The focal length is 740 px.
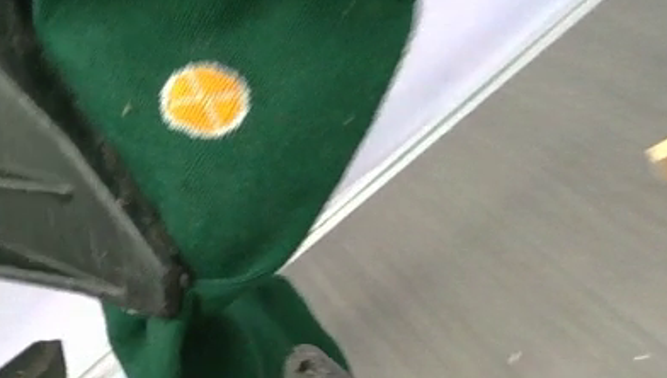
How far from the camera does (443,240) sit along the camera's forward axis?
571 mm

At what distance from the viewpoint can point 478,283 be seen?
1.727 feet

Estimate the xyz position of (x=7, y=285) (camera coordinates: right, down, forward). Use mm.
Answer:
(-303, 88, 641)

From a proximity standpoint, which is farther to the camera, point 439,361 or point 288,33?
point 439,361

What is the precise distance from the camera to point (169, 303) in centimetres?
15.0

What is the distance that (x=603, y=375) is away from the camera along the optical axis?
0.437 metres

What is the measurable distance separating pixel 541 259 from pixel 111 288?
1.311ft

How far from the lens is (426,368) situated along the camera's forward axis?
0.500 metres

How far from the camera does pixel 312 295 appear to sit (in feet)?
1.992

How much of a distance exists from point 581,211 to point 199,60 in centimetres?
41.6

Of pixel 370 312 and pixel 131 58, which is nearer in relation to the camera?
pixel 131 58

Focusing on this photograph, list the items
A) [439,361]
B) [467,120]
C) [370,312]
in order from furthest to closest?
1. [467,120]
2. [370,312]
3. [439,361]

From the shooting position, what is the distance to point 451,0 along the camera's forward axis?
0.700 meters

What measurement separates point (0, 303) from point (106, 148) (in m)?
0.566

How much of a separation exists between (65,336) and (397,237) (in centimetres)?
34.0

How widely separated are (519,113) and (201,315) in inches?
19.68

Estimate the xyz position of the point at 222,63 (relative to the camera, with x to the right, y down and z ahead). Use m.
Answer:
(-0.023, -0.026, 0.153)

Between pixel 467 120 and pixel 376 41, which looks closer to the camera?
pixel 376 41

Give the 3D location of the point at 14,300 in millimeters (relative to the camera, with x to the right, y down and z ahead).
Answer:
(-300, 103, 649)

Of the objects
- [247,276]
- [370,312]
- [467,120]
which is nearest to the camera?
[247,276]

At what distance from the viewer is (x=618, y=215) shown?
19.93 inches

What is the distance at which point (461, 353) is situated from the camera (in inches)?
19.41

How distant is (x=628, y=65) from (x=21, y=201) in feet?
1.686
